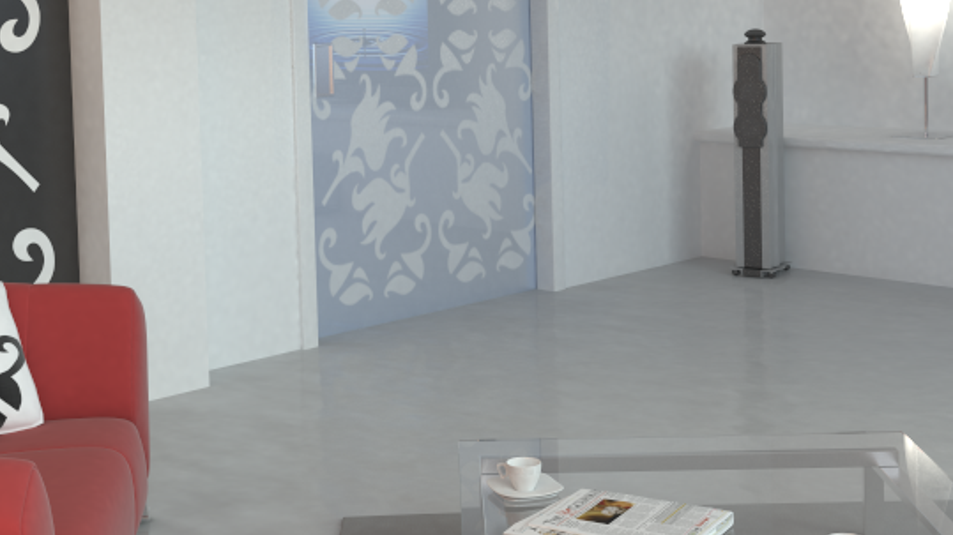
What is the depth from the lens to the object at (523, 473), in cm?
348.6
